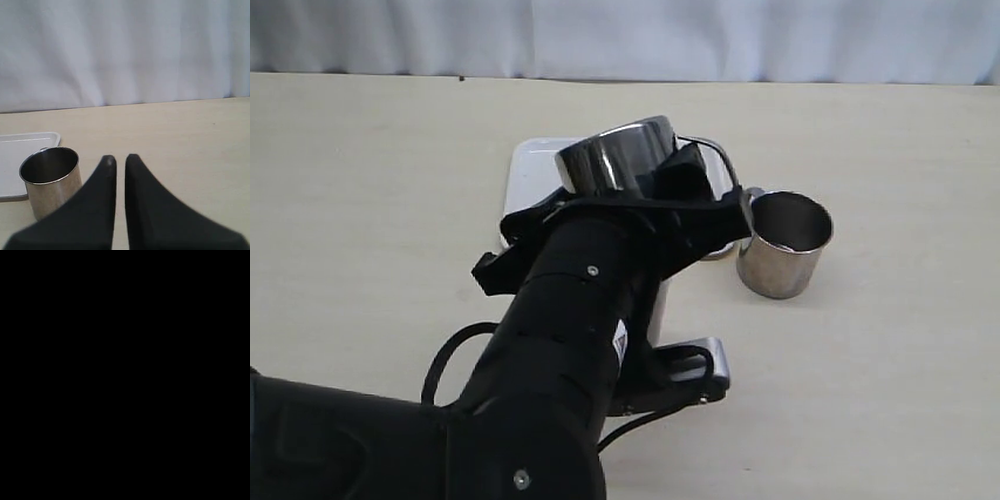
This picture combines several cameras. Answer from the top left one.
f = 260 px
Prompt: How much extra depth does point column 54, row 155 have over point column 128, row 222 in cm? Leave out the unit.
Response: 29.4

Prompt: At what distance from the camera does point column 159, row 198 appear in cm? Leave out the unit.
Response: 7.9

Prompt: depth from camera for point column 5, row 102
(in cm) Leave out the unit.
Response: 71.6

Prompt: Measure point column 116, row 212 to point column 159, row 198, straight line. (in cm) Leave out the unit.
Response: 32.0

